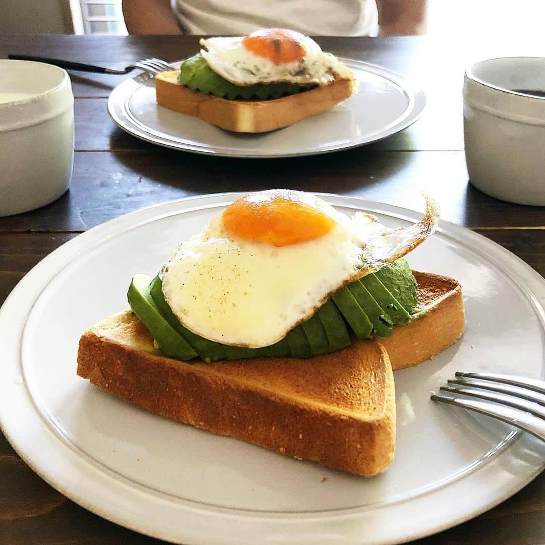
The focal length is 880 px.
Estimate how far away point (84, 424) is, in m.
0.363
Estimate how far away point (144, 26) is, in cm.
89.0
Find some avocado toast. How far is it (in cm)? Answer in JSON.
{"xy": [284, 372], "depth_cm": 38.0}
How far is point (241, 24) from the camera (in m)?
0.844
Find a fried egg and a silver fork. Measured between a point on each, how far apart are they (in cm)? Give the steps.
Fried egg: pixel (277, 264), depth ~ 38.3 cm
Silver fork: pixel (83, 67), depth ~ 70.1 cm
Gap across the image ~ 22.0 cm
Depth gap = 70.1 - 38.3 = 31.8 cm
Distance = sqrt(gap across the image**2 + depth gap**2) = sqrt(22.0**2 + 31.8**2) = 38.7 cm
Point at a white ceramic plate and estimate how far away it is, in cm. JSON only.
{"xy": [297, 140], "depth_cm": 57.8}
